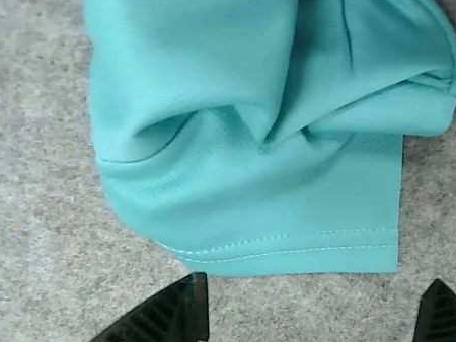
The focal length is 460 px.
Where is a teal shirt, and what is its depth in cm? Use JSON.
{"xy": [259, 137], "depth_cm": 13.3}
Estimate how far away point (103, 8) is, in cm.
11.3
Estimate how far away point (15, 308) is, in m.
0.193
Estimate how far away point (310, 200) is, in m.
0.171
